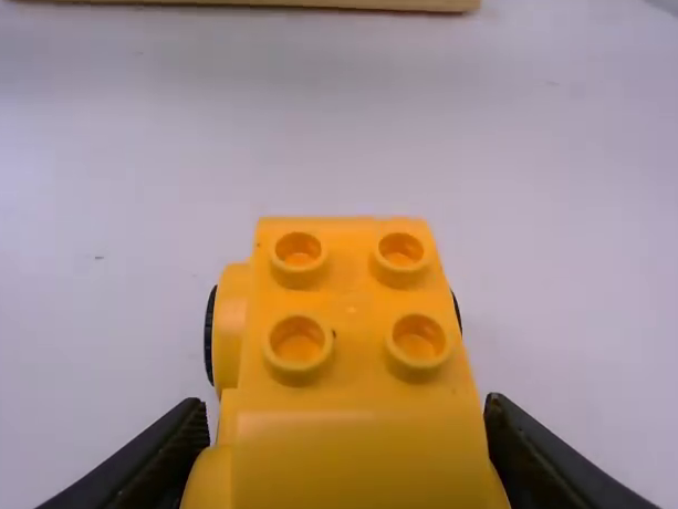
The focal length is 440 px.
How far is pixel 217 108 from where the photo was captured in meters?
0.236

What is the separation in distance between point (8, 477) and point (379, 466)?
106 millimetres

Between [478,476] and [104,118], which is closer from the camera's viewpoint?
[478,476]

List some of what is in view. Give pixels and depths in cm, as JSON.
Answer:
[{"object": "car", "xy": [355, 324], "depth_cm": 6.9}]

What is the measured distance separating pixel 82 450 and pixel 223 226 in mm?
91

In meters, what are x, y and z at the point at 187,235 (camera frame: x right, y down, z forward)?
(-0.059, -0.008, 0.170)

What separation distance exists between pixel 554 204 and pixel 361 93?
0.127 m

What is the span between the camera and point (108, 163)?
0.650ft

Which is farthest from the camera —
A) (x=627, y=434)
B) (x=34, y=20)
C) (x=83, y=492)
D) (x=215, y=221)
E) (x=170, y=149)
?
(x=34, y=20)

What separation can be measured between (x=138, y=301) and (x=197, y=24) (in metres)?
0.250

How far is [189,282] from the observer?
154mm

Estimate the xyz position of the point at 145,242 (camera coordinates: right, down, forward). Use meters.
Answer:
(-0.074, -0.004, 0.166)

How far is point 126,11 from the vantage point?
0.324 m

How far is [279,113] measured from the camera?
23.6 centimetres

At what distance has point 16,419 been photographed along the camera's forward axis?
4.64 inches

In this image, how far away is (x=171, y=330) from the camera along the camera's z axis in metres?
0.140

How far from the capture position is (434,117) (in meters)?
0.245

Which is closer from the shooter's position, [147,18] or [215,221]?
[215,221]
